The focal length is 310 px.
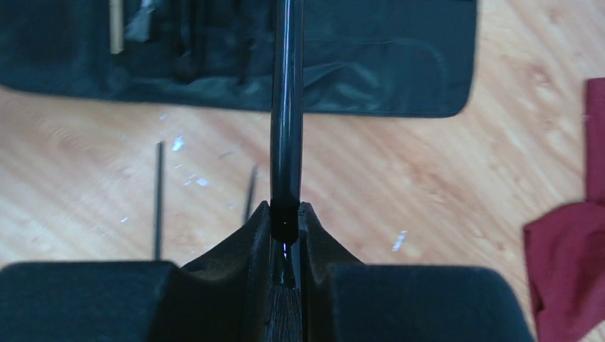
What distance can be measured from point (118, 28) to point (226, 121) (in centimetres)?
12.3

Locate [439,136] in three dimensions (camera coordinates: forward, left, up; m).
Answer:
(0.341, -0.156, 0.037)

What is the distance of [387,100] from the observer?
31.5cm

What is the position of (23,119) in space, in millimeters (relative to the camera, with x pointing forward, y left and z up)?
(264, 240, 43)

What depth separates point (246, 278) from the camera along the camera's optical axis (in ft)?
0.219

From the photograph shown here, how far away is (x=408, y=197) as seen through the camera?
33.9cm

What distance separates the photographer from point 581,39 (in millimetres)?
366

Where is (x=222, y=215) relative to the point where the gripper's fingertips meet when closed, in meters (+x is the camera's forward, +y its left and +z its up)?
(0.153, 0.070, -0.026)

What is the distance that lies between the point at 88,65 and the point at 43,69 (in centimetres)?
3.6

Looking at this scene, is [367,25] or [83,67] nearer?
[83,67]

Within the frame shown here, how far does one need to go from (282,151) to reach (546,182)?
396mm

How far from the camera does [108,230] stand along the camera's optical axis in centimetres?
28.3

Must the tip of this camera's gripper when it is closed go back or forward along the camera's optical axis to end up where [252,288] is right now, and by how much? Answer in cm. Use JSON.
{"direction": "back", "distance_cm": 7.6}

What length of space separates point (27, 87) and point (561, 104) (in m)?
0.562

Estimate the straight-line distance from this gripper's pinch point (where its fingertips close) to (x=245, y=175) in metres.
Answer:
0.162

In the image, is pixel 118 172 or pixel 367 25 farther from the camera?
pixel 367 25

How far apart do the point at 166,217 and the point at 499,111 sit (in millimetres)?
382

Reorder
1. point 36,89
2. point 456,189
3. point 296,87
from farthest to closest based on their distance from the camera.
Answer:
point 456,189
point 36,89
point 296,87

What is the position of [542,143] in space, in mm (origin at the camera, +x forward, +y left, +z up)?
(368, -294, 31)

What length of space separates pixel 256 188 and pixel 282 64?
0.195m

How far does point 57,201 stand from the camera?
0.273 m

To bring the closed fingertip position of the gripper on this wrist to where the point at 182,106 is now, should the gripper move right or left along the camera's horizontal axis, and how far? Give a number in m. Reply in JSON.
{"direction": "left", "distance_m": 0.104}

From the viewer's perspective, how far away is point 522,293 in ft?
1.246

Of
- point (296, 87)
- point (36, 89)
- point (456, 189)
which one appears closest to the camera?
point (296, 87)

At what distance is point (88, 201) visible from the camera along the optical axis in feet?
0.911

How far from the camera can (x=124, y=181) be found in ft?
0.927
